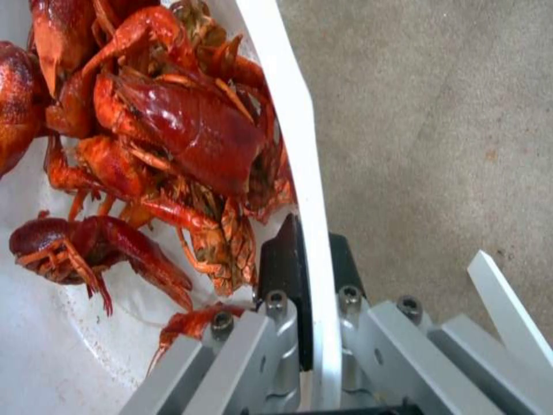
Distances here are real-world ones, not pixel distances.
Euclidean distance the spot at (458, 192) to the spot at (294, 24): 18.3 in.
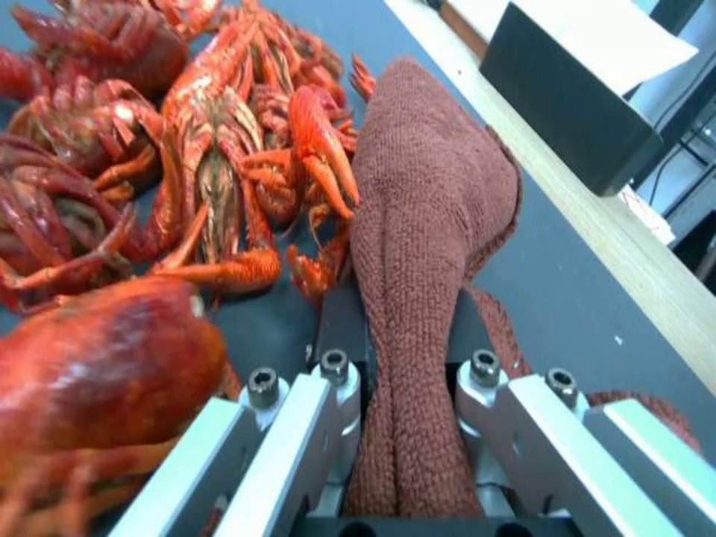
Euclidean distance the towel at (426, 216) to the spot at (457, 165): 1.2 in.
